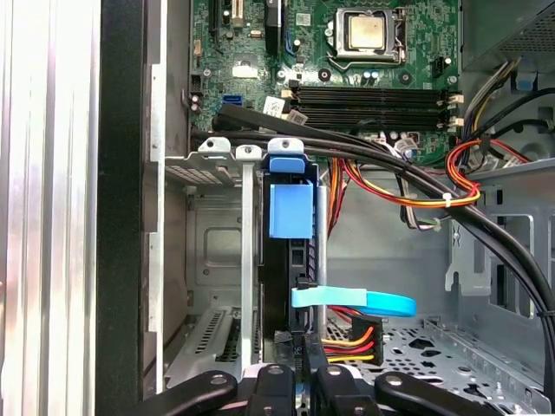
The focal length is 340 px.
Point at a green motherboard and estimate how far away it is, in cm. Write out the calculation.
Position in the image: (220, 51)
Edge pixels: (192, 65), (457, 65)
Span in the image = 457 − 192 = 265 px
Physical span ≈ 24.4 cm
Depth = focal length × physical span ÷ span in the image = 340 × 24.4 ÷ 265 = 31.3 cm
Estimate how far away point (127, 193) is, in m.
0.146
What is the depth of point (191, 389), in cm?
9.6
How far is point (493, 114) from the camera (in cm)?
32.1
